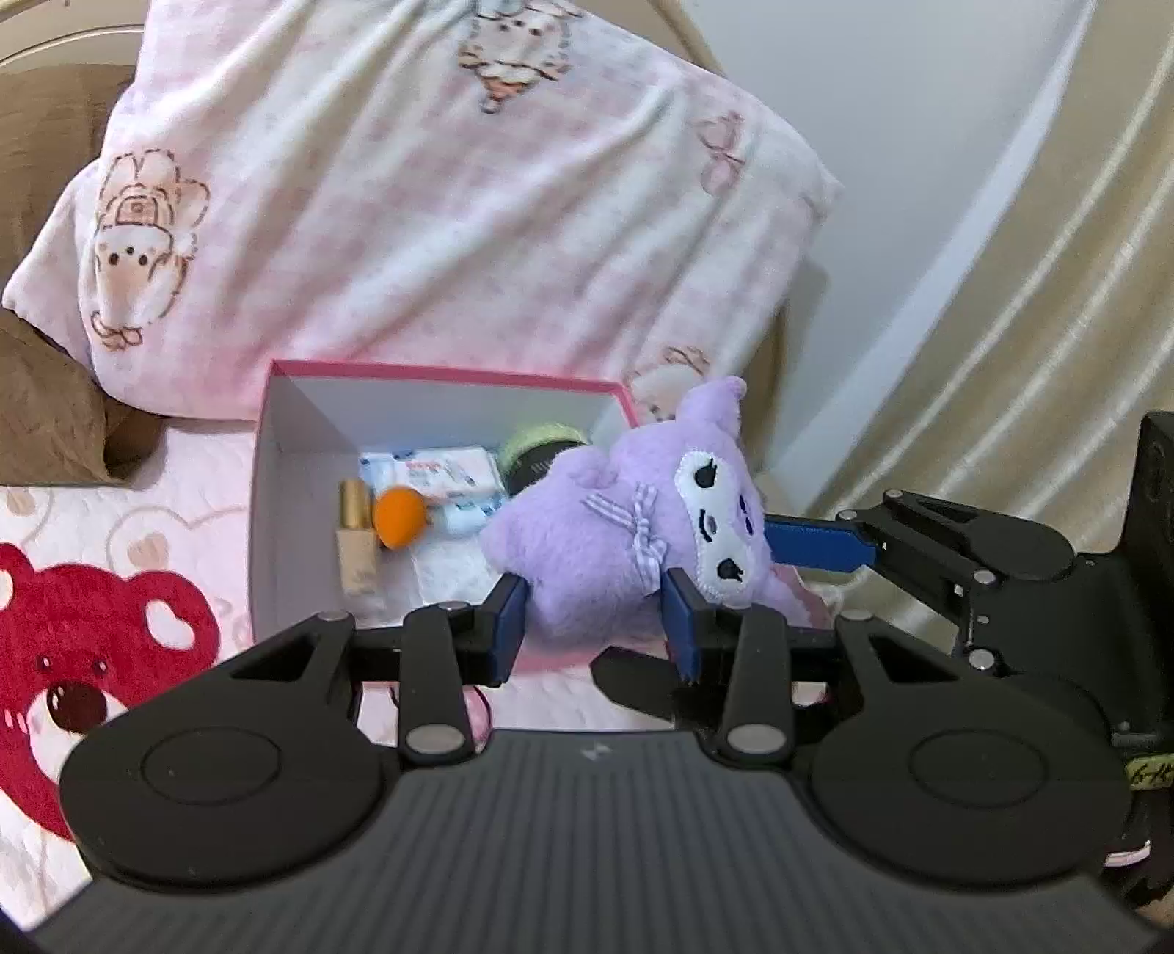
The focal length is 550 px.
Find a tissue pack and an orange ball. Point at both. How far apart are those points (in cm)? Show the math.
Tissue pack: at (439, 470), depth ≈ 41.0 cm
Orange ball: at (400, 515), depth ≈ 35.5 cm
Gap in the image plane ≈ 3.2 cm
Depth gap = 41.0 - 35.5 = 5.5 cm
Distance = √(gap in the image plane² + depth gap²) = √(3.2² + 5.5²) = 6.4 cm
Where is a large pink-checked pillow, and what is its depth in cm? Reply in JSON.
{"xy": [439, 205], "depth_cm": 34.4}
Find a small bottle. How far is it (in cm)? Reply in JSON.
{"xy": [356, 543], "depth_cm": 34.8}
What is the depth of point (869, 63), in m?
0.488
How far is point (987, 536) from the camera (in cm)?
14.7
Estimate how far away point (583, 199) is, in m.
0.378
